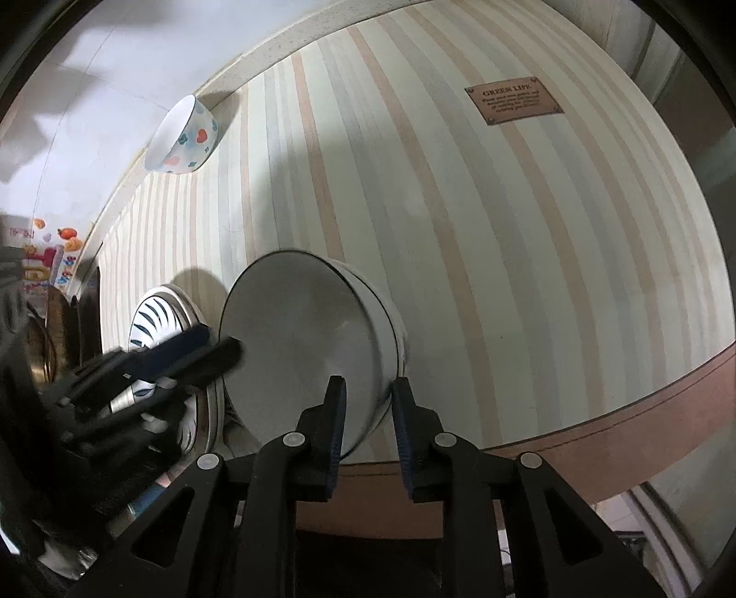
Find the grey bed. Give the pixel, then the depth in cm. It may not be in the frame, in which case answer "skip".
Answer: skip
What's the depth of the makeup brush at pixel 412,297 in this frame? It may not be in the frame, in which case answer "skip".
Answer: skip
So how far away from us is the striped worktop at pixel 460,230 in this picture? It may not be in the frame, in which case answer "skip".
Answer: 19.0 centimeters
